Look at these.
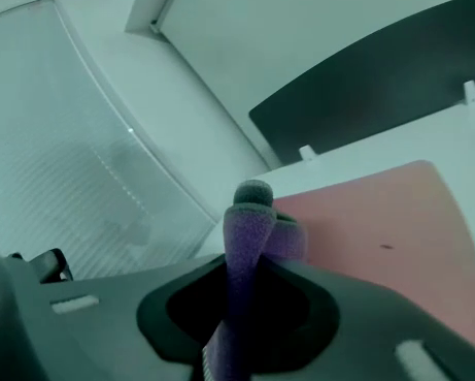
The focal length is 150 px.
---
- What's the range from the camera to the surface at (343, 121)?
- 36.0cm
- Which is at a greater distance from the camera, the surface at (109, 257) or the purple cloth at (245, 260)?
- the surface at (109, 257)
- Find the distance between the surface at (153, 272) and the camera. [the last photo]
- 6.7cm
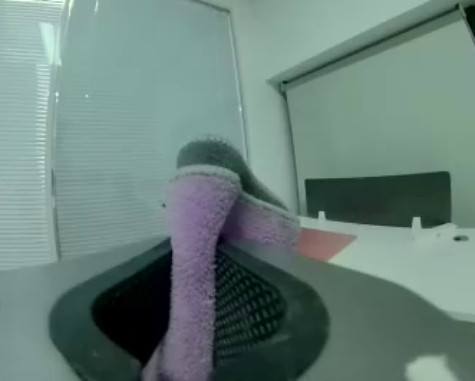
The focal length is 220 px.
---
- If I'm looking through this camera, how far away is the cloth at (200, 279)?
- 9.5cm
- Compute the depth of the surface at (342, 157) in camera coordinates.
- 140.0cm
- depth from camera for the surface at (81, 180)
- 92.7cm
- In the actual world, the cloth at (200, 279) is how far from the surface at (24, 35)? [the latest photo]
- 145.9cm
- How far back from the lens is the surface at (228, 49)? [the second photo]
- 141.5cm
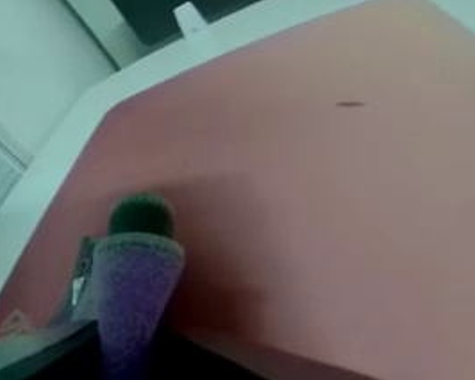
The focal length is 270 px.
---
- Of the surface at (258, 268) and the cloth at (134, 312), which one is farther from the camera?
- the surface at (258, 268)
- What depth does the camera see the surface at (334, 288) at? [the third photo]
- 12.2cm
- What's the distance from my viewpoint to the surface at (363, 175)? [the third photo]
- 15.8cm
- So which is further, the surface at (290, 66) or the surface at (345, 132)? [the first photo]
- the surface at (290, 66)
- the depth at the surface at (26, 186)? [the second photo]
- 76.2cm
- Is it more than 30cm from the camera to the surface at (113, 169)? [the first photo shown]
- yes
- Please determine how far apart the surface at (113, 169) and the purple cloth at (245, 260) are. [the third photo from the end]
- 57.9cm
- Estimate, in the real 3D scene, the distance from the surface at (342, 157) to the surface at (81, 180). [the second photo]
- 155.6cm
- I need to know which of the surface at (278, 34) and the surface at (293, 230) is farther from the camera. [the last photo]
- the surface at (278, 34)
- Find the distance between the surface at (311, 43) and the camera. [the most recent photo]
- 26.9cm
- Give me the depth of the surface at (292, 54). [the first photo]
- 42.7cm
